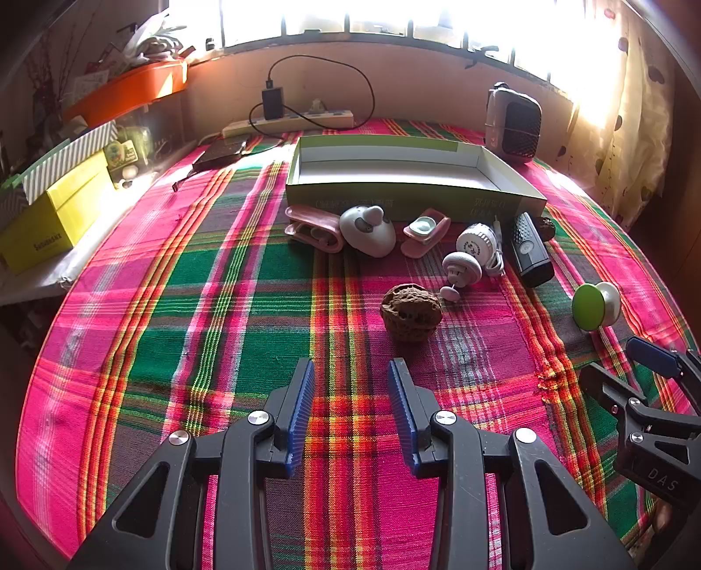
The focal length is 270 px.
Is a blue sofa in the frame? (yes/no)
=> No.
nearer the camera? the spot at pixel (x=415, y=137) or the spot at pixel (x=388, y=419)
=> The spot at pixel (x=388, y=419).
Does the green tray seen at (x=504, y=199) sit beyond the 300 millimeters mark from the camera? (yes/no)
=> No.
